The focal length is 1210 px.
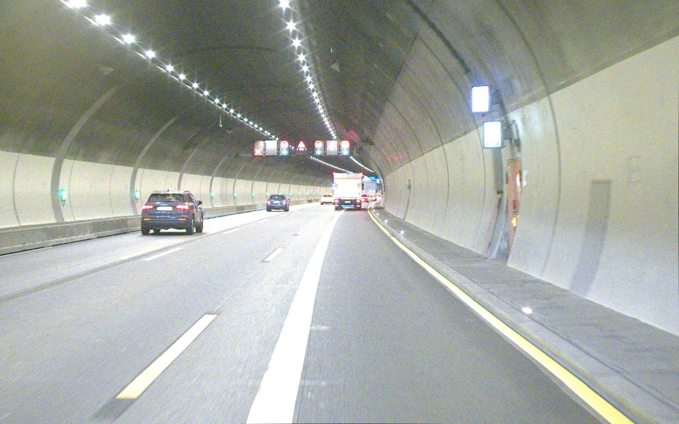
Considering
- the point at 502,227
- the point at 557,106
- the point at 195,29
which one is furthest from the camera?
the point at 195,29

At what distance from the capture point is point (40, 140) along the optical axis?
165 ft

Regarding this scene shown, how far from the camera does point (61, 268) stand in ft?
70.5

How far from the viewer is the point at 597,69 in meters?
16.2

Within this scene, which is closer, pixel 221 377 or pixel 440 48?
pixel 221 377

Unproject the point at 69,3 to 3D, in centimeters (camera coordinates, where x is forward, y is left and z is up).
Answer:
(3782, 836, 633)

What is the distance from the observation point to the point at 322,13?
130 feet

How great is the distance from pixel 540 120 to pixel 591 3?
663cm

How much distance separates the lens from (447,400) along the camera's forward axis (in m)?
9.02

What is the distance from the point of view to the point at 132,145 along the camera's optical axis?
68784mm

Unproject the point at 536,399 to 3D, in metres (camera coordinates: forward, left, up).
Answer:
(9.13, -1.50, -1.44)

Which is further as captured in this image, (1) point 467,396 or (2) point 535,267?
(2) point 535,267

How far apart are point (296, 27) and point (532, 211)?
24.8m

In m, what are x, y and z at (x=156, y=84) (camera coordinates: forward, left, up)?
(60.15, 9.00, 6.08)

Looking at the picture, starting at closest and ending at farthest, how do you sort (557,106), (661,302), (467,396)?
(467,396) < (661,302) < (557,106)

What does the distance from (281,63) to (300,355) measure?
51945 millimetres

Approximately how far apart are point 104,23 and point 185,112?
3123cm

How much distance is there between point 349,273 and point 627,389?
46.5 ft

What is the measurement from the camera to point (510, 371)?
34.8 feet

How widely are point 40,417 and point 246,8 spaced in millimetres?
37265

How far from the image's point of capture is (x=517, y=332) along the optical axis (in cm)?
1377

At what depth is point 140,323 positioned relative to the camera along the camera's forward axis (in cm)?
1337
